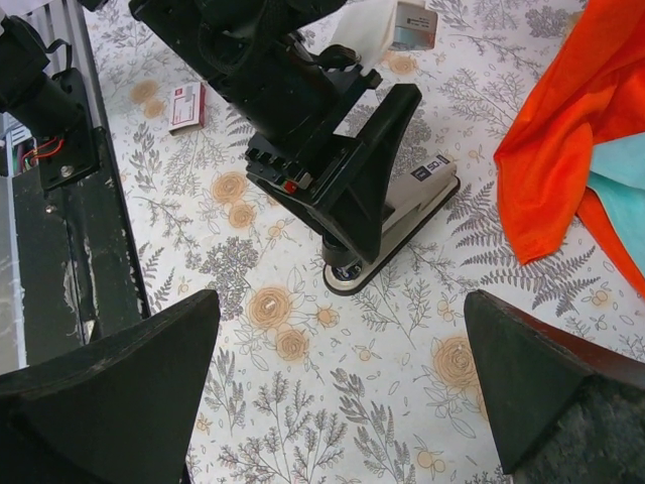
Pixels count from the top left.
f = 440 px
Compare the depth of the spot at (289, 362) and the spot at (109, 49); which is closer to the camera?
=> The spot at (289, 362).
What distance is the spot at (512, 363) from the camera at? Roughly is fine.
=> 0.11 m.
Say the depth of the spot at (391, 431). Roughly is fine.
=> 0.33 m.
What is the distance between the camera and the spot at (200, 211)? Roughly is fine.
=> 0.46 m.
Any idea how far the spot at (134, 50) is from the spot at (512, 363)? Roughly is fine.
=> 0.67 m.
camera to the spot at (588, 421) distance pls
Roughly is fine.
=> 0.07 m.
